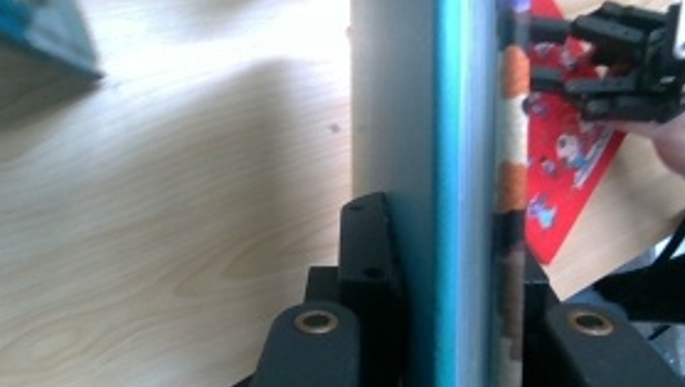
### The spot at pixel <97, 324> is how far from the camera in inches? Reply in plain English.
That's 11.2 in.

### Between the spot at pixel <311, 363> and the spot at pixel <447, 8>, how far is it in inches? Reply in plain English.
Close to 1.9 in.

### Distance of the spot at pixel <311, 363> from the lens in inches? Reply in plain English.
Close to 2.6 in.

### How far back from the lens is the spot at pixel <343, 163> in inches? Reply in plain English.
The spot at pixel <343, 163> sits about 14.2 in away.

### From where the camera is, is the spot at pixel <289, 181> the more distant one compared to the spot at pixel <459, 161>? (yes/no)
Yes

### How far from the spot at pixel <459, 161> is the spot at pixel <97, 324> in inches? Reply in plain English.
~10.6 in

